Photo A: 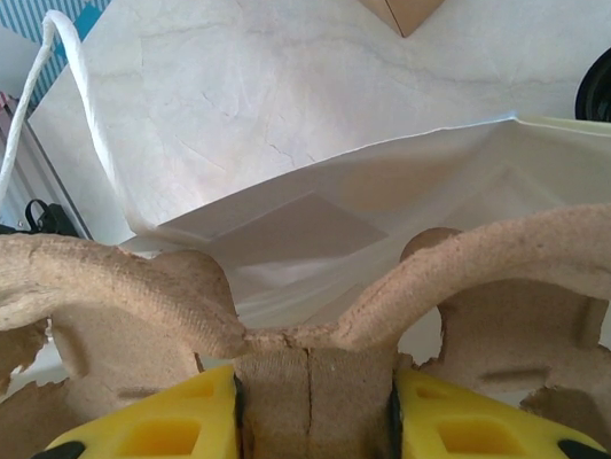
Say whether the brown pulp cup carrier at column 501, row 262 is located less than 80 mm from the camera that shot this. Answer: Yes
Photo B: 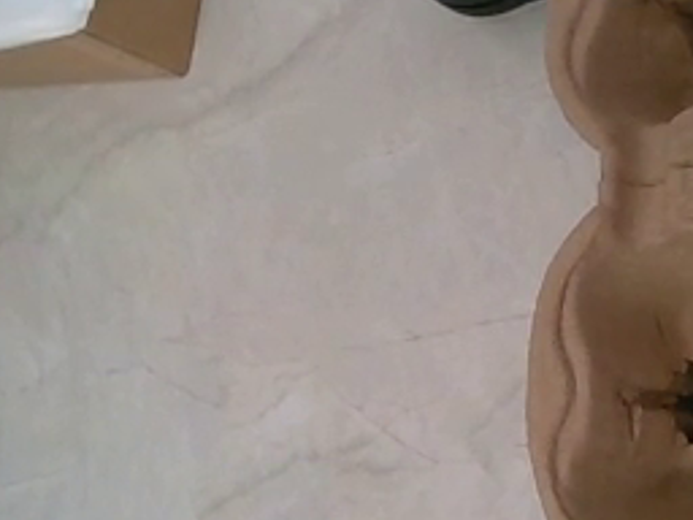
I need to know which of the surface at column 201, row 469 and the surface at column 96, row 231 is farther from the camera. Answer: The surface at column 96, row 231
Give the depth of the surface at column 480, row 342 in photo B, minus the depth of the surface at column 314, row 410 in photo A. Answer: 332 mm
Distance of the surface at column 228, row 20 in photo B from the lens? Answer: 535 mm
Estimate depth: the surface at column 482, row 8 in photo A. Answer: 354 mm
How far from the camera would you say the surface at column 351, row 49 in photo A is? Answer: 403 mm
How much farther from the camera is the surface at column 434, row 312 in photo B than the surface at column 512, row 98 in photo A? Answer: 89 mm
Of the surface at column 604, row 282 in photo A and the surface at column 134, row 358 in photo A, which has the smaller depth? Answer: The surface at column 604, row 282 in photo A
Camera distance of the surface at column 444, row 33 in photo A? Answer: 365 mm
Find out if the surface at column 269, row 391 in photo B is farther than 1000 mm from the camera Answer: No
